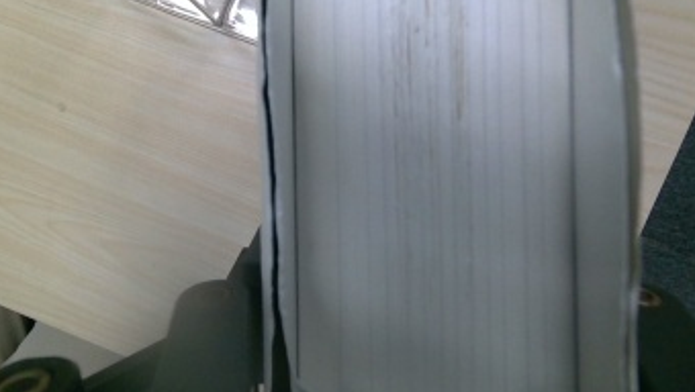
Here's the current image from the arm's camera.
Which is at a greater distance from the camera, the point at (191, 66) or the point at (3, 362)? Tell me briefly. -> The point at (3, 362) is further.
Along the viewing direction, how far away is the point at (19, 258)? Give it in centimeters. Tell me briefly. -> It's roughly 32.2 centimeters from the lens.
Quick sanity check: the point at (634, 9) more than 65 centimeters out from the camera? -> No
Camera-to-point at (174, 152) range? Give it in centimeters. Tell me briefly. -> The point at (174, 152) sits about 30.7 centimeters away.
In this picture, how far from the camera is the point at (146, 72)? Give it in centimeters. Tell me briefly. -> Estimated at 30.4 centimeters.
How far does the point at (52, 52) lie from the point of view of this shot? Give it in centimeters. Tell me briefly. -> Approximately 30.8 centimeters.
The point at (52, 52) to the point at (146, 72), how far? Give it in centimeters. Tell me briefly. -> Around 6.8 centimeters.
